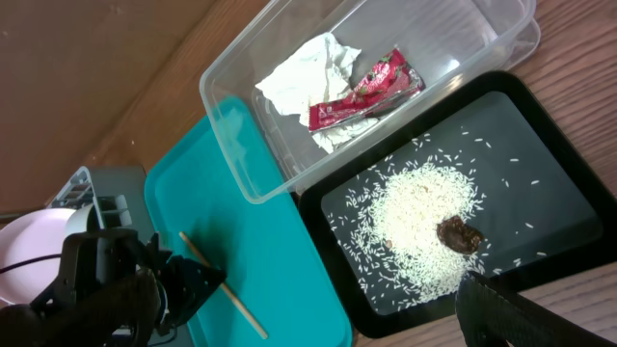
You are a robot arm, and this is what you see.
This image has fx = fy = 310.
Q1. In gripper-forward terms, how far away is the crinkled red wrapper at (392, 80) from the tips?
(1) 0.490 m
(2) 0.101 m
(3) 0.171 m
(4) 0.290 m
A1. (4) 0.290 m

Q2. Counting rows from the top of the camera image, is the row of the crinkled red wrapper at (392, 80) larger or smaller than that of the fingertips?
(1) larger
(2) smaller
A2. (2) smaller

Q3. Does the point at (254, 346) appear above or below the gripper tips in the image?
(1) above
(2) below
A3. (2) below

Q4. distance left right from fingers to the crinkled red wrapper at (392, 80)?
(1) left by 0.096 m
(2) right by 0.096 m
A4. (2) right by 0.096 m

